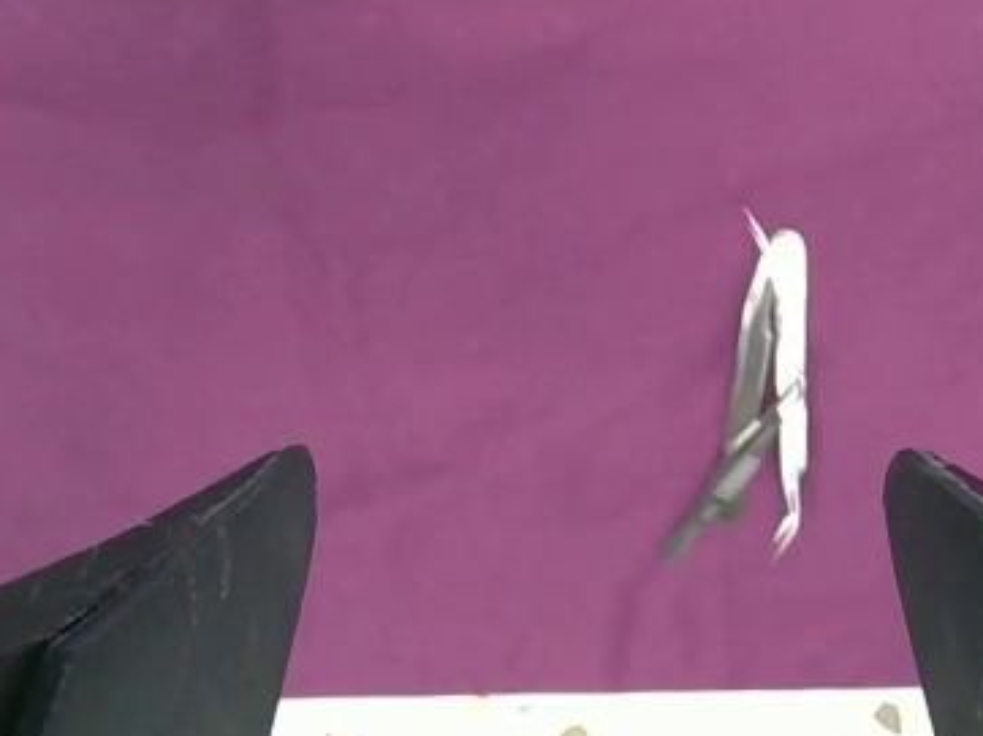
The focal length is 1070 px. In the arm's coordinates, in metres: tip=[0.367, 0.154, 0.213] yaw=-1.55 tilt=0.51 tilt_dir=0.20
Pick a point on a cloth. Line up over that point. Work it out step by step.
Cloth: pixel (335, 101)
Going straight down, the gripper lands at: (667, 164)
Offset right in the image: about -0.105 m
Offset up in the image: about 0.017 m
Image right, in the arm's axes = (cos(yaw), sin(yaw)) = (cos(-1.55), sin(-1.55)) = (0.021, -1.000)
Image up, in the arm's axes = (-sin(yaw), cos(yaw)) = (1.000, 0.021)
Move = offset right * image right + offset up * image up = -0.105 * (0.021, -1.000) + 0.017 * (1.000, 0.021) = (0.015, 0.105) m
New position = tip + move = (0.367, 0.154) + (0.015, 0.105) = (0.382, 0.259) m
Length of the move = sqrt(0.015^2 + 0.105^2) = 0.106 m
Lined up to begin with (within 0.02 m)? 0.106 >= 0.02, so no
